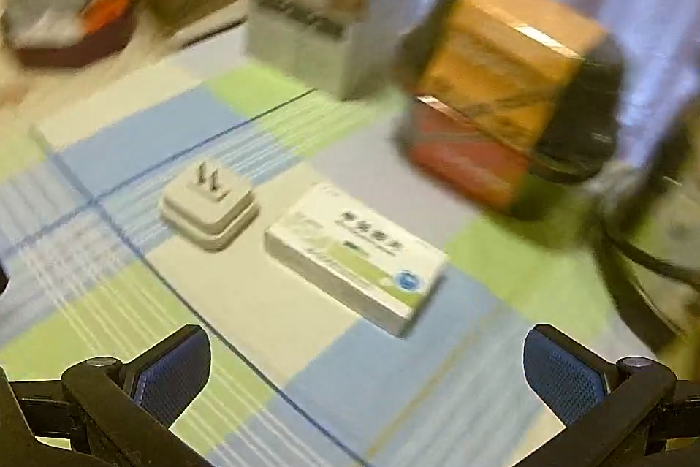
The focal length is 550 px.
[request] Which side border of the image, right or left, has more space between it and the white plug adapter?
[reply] right
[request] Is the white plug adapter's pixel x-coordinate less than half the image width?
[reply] yes
